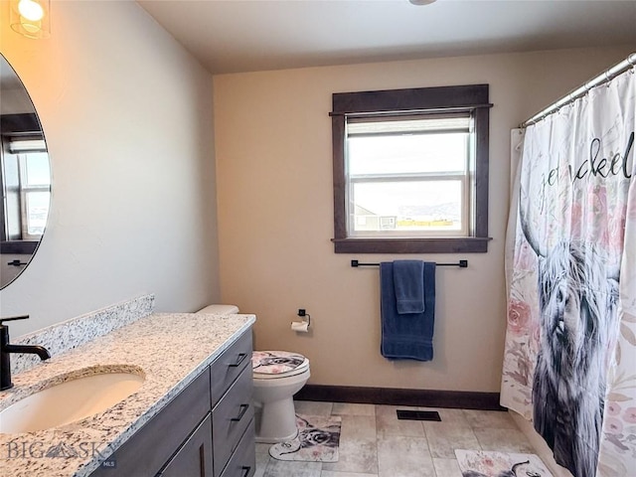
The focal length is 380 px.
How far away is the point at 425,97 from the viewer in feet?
8.15

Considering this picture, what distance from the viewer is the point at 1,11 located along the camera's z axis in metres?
1.16

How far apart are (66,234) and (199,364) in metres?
0.73

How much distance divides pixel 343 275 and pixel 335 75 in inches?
54.0

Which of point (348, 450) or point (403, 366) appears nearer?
point (348, 450)

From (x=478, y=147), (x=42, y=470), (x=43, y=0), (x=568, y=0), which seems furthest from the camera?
(x=478, y=147)

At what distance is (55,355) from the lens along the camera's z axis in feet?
4.27

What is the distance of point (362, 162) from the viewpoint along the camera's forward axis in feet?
8.78

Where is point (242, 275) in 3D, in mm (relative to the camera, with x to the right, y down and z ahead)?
(-545, 271, 2764)

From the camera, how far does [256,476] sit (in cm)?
191

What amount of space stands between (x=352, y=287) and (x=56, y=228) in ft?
5.87

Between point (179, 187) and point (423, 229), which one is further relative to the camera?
point (423, 229)

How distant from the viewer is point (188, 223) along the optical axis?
2311mm

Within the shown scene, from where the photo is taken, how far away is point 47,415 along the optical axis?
3.54ft

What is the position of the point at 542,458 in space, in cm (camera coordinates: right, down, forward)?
(119, 117, 203)

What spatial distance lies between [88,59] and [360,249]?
1815 millimetres

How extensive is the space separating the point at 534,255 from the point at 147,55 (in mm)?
2331

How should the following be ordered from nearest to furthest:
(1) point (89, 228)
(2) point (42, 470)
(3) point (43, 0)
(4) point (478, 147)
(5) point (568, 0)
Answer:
(2) point (42, 470)
(3) point (43, 0)
(1) point (89, 228)
(5) point (568, 0)
(4) point (478, 147)

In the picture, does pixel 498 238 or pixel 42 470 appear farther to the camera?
pixel 498 238

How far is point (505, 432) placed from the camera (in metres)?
2.29

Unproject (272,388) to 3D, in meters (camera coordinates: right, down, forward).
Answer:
(-0.25, 0.82, 2.10)

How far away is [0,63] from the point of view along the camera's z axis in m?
1.16

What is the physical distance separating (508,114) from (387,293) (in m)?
1.40
